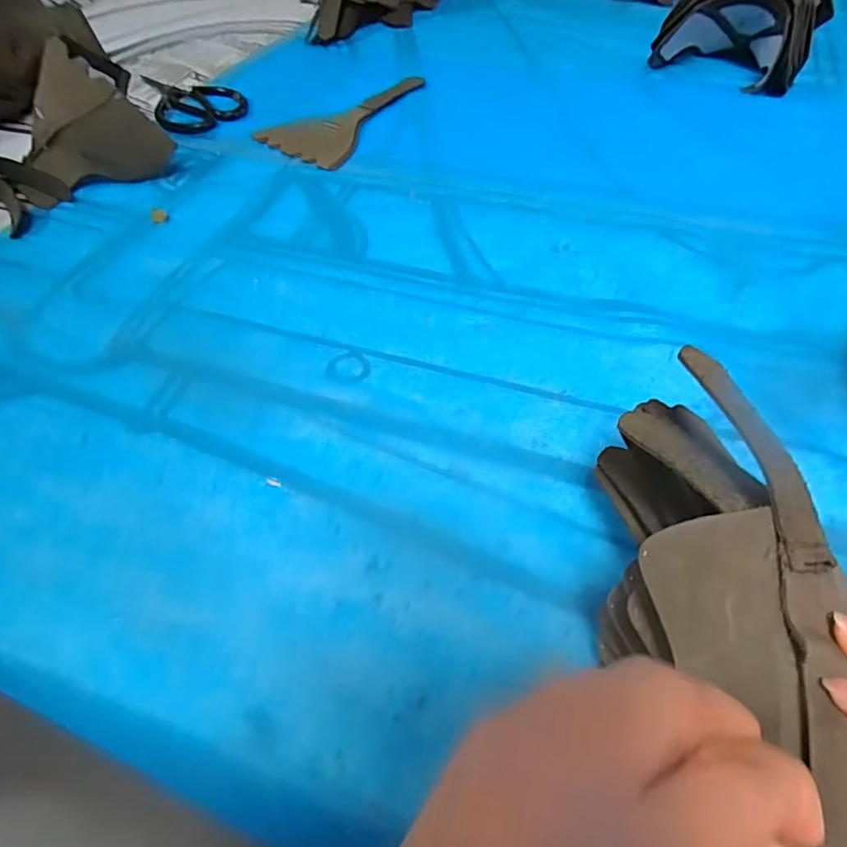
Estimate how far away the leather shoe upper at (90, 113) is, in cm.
49.8
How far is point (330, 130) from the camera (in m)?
0.595
